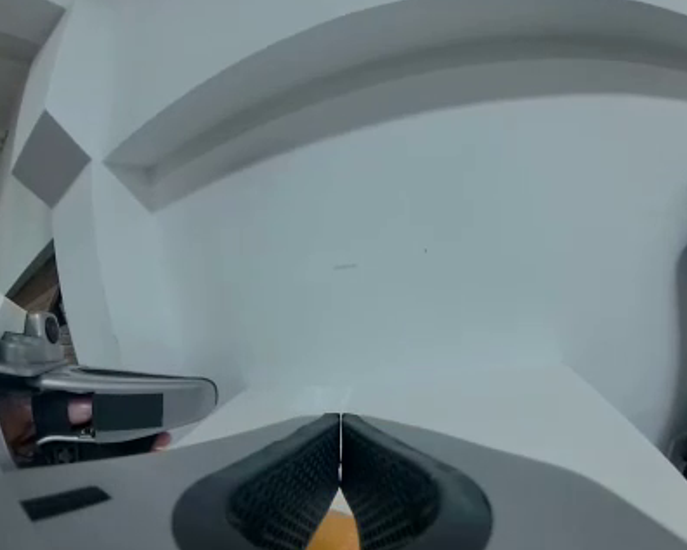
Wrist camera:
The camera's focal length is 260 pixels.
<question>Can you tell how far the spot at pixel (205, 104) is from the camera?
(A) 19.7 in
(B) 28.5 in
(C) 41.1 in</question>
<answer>(A) 19.7 in</answer>
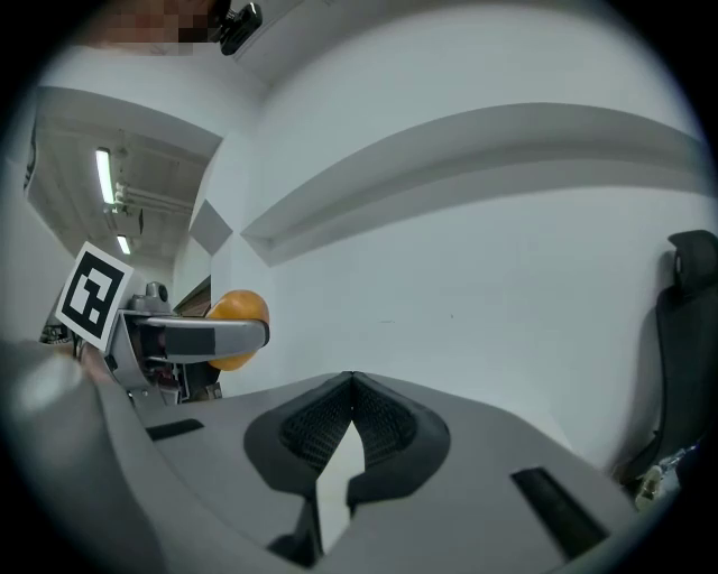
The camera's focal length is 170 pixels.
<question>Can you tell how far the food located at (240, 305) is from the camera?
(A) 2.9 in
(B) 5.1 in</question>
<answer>(B) 5.1 in</answer>
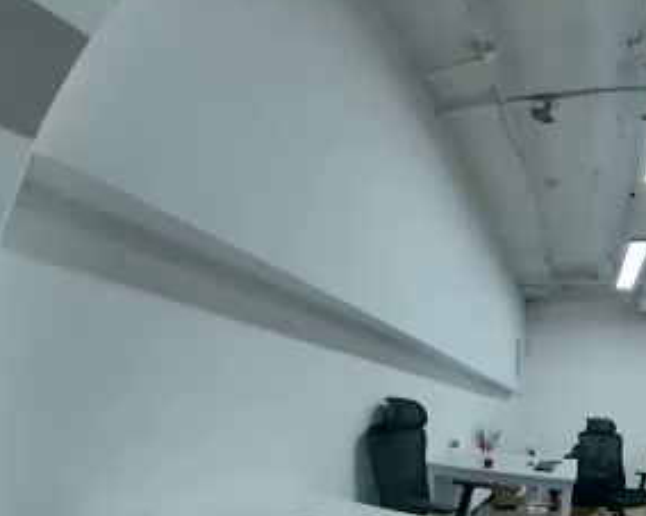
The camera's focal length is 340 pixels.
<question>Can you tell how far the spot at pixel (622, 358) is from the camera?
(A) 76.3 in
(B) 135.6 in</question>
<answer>(B) 135.6 in</answer>
